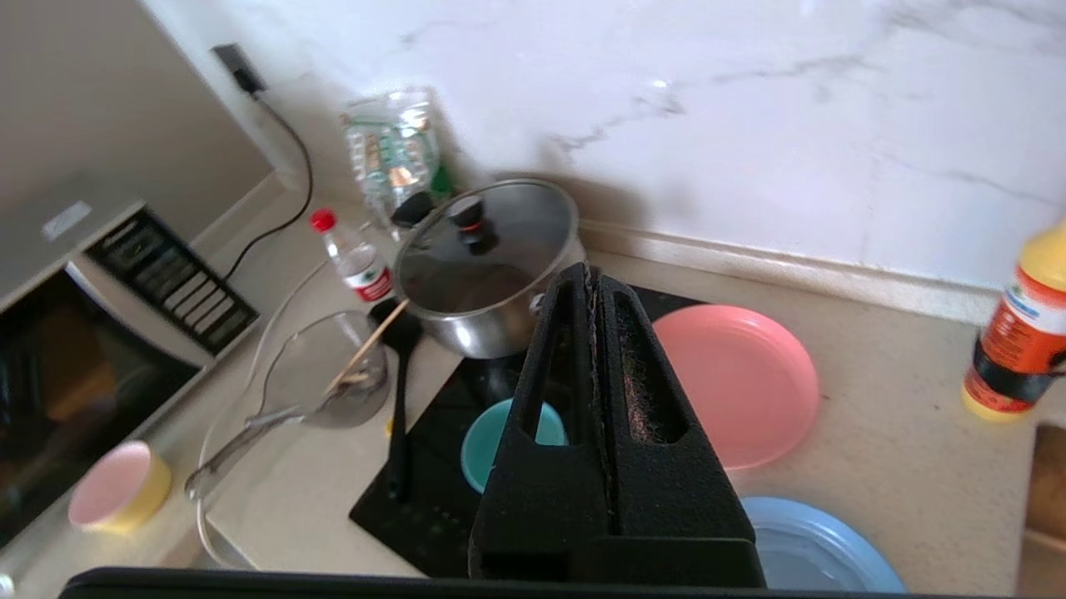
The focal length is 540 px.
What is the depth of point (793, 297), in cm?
61.5
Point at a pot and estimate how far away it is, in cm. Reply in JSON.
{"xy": [486, 246], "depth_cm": 64.2}
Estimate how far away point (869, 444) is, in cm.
49.2
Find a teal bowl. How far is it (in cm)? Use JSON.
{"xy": [486, 429], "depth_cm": 58.8}
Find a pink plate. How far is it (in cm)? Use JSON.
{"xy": [742, 364], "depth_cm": 57.8}
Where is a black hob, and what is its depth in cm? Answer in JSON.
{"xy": [423, 525], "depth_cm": 54.4}
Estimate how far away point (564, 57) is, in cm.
55.9
